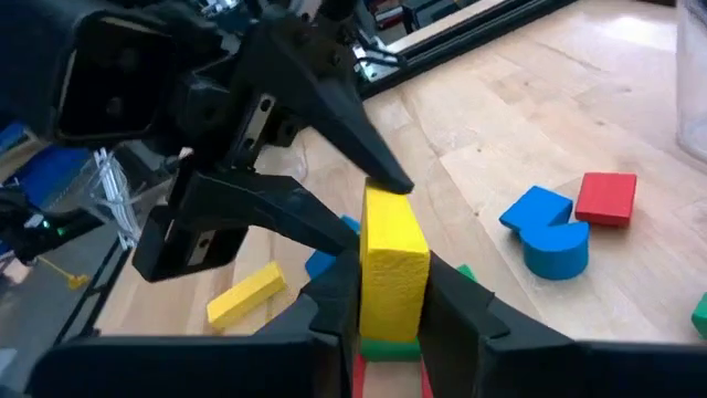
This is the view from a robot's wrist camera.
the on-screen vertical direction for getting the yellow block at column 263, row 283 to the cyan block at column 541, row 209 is up
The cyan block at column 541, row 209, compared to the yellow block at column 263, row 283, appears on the right side in the image.
